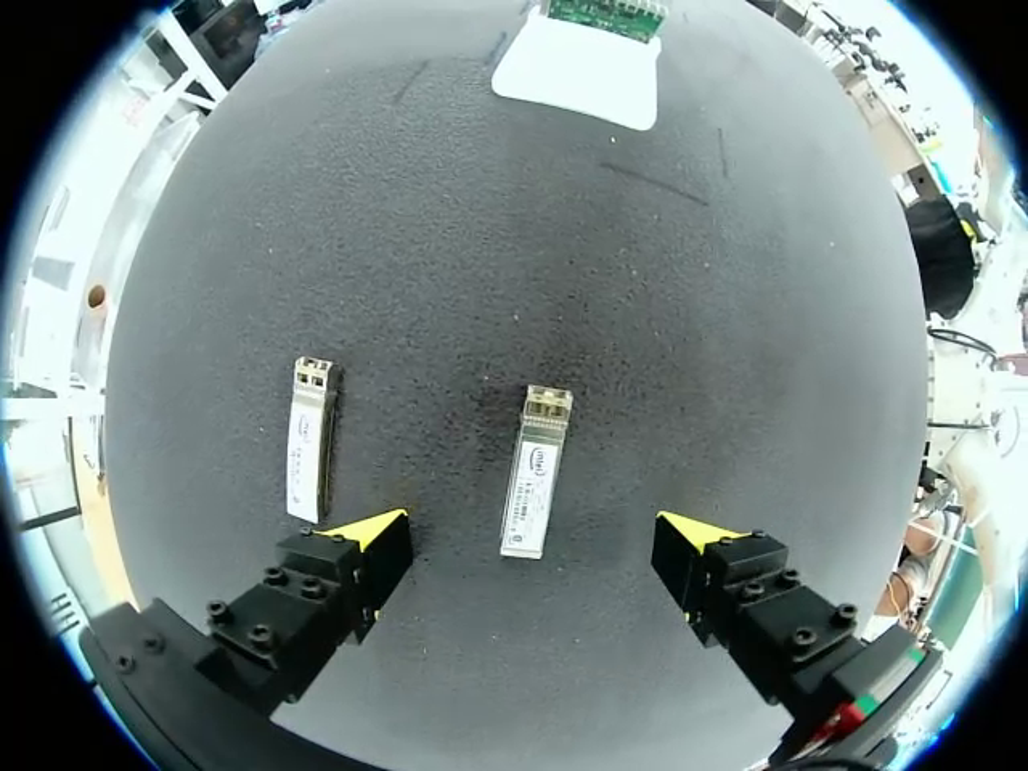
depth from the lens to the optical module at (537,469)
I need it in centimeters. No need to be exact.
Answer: 10
